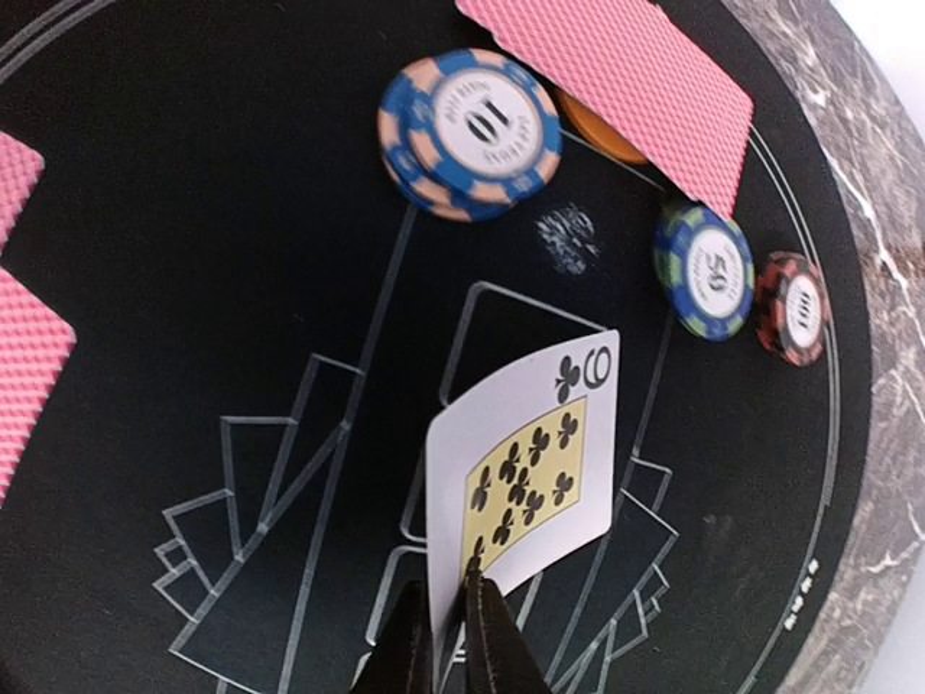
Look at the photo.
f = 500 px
find the forward offset of the red-backed card at x=614, y=54 from the fingertips along the gripper's axis
(in inches) No need to be exact. Return JSON.
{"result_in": 4}
sideways move needed to align with the red-backed card at x=614, y=54? (in inches) No need to be exact. Return JSON. Use signs: + is left.
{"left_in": -2}
